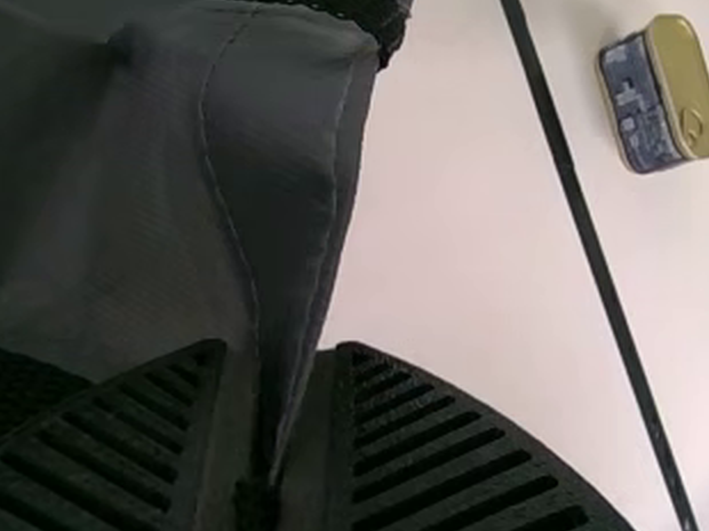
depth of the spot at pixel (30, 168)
Estimated at 284 mm.
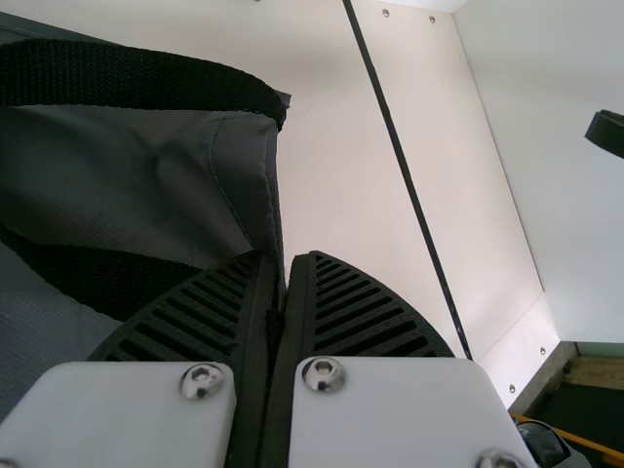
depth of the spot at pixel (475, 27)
Estimated at 739 mm.
